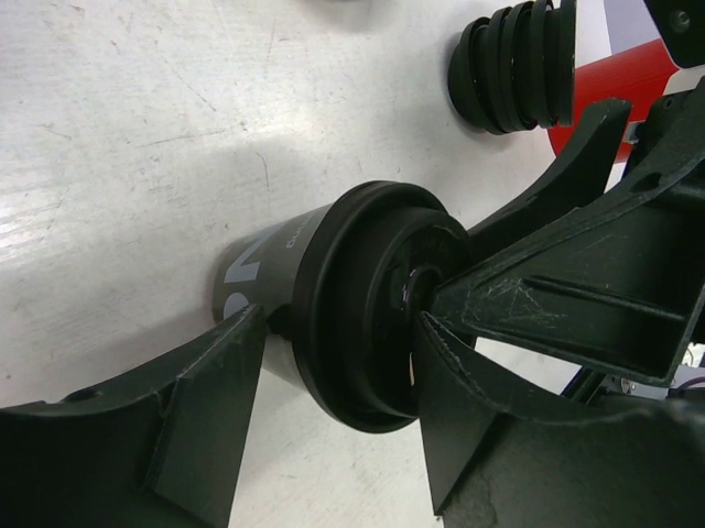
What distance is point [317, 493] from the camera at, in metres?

0.248 metres

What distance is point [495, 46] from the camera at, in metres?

0.296 metres

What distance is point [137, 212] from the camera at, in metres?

0.190 metres

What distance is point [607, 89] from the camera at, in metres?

0.396 metres

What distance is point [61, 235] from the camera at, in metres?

0.171 metres

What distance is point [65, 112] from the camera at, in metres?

0.173 metres

